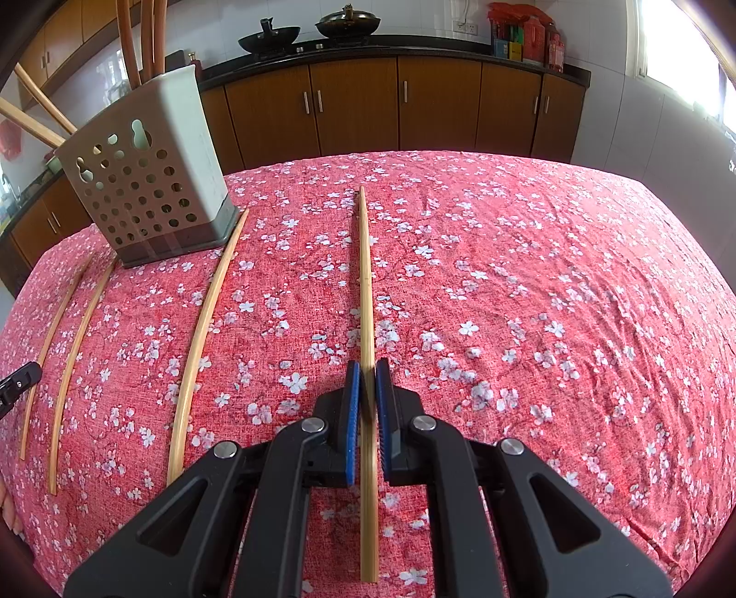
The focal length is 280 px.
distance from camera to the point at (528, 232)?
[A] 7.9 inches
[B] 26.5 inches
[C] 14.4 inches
A
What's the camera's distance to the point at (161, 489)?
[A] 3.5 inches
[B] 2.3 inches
A
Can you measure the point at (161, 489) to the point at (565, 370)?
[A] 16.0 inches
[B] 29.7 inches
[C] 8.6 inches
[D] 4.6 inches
C
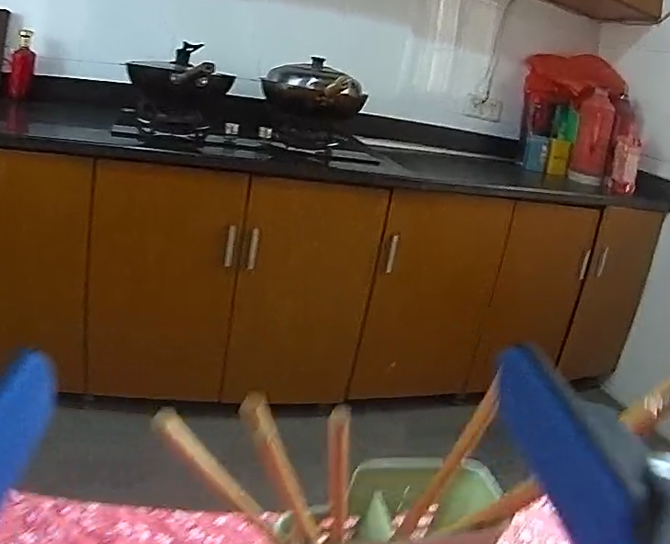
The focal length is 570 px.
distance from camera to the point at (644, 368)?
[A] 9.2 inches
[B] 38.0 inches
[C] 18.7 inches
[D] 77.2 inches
D
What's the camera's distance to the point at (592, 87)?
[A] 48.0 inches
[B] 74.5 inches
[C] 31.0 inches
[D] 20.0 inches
B
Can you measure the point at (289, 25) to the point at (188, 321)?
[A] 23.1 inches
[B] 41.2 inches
B
